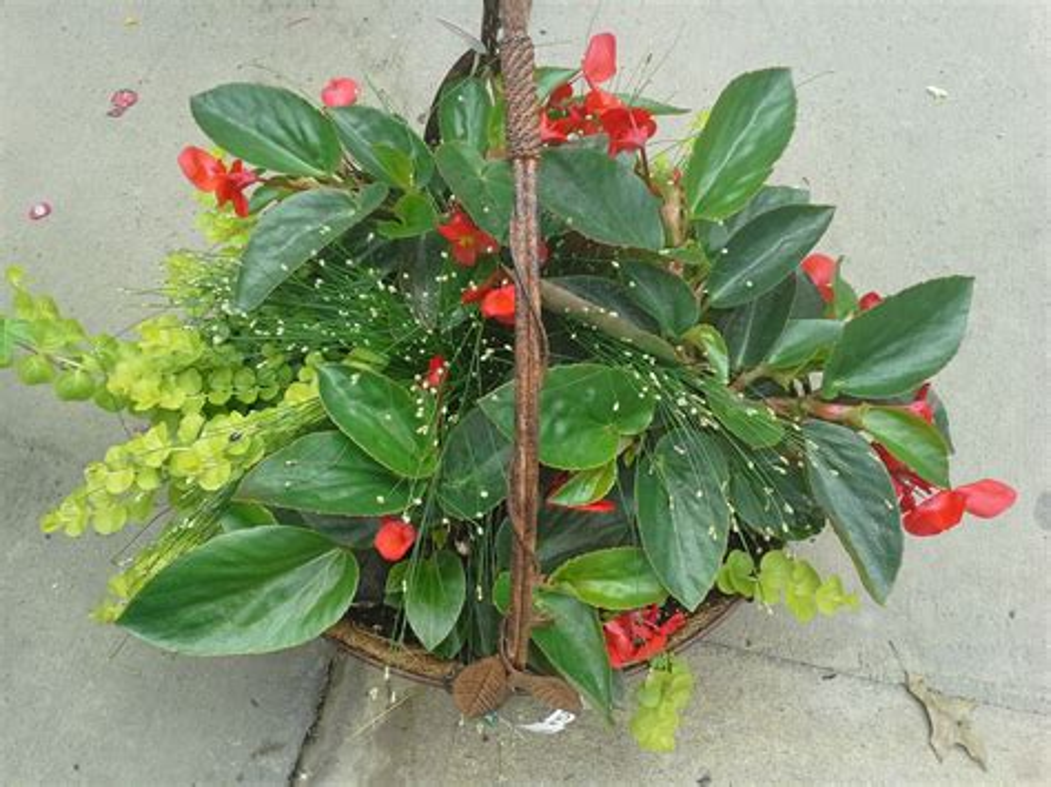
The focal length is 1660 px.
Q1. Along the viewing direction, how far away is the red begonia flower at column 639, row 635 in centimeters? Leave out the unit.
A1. 99.7

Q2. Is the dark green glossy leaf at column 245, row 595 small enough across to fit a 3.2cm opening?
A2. No.

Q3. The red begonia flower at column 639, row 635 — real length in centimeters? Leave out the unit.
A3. 5.1

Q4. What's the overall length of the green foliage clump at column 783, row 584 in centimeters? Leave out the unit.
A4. 8.3

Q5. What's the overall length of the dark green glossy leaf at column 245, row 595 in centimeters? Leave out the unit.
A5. 13.6

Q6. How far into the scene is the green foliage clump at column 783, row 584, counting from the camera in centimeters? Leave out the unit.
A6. 98.9

